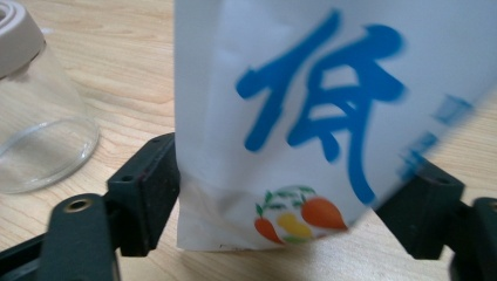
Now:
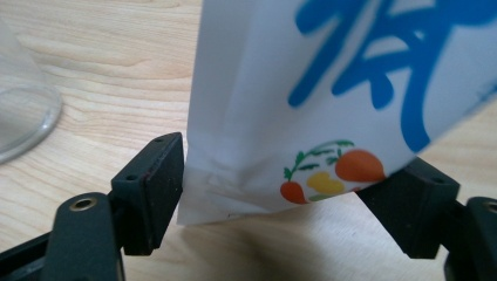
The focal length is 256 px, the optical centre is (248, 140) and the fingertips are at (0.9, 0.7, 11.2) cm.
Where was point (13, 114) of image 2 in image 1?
[58, 143]
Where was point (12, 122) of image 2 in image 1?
[56, 150]
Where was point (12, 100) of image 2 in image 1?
[59, 129]
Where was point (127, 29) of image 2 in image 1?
[162, 68]
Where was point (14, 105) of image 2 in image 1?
[60, 135]
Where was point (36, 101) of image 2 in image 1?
[78, 132]
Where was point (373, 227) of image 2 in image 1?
out of view
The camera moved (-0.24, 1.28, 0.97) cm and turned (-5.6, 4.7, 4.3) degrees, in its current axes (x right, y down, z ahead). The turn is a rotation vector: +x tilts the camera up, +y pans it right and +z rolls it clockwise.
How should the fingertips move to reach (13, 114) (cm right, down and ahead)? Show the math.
In image 1: (58, 143)
Lens distortion: small, but there's too little parallax to triangulate reliably
Depth ≈ 16.2 cm
Right of the camera = (x - centre x) * depth / focal length = (13 - 248) * 16.2 / 256 = -14.9 cm
Down from the camera = (y - centre y) * depth / focal length = (114 - 140) * 16.2 / 256 = -1.6 cm
From the fingertips = (right, down, depth) - fingertips = (-14.9, -1.6, 16.2) - (0.9, 0.7, 11.2) = (-15.8, -2.3, 5.0) cm
Between the fingers? no
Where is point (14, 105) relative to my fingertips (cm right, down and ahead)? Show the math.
In image 1: (60, 135)
Lens distortion: small
With the camera's turn undone = (60, 135) rotated by (5.6, -4.7, -4.3) degrees = (24, 125)
Shift in y = 125 - 105 = 20 px
Pixels from centre = 125 - 140 = -15 px
Depth = (focal length * move down - pixels from centre * move ahead) / shift = (256 * 1.28 - (-15) * 0.97) / 20 = (327.68 - (-14.55)) / 20 = 342.23 / 20 = 17.1 cm
Right of the camera ≈ -15.8 cm
Down from the camera ≈ -2.3 cm
From the fingertips = (right, down, depth) - fingertips = (-15.8, -2.3, 17.1) - (0.9, 0.7, 11.2) = (-16.7, -3.0, 5.9) cm
Between the fingers? no
